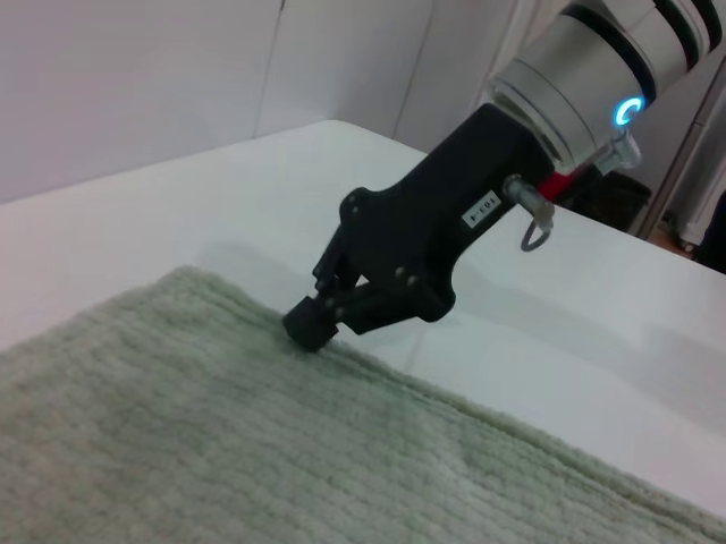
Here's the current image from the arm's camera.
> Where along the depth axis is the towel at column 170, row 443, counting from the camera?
10.5 inches.
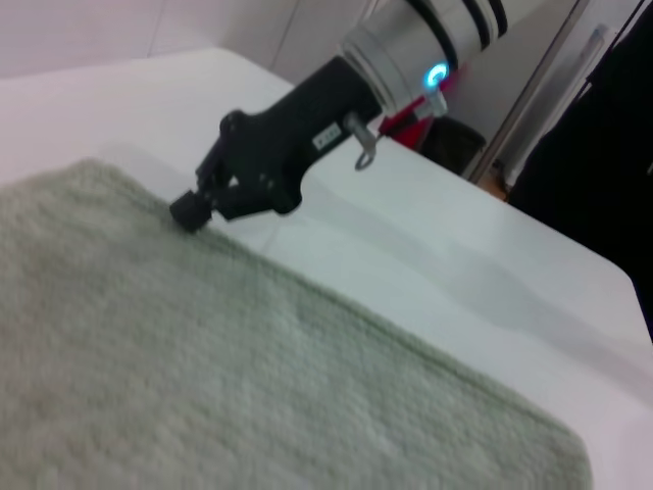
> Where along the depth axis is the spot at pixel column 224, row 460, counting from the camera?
10.5 inches.
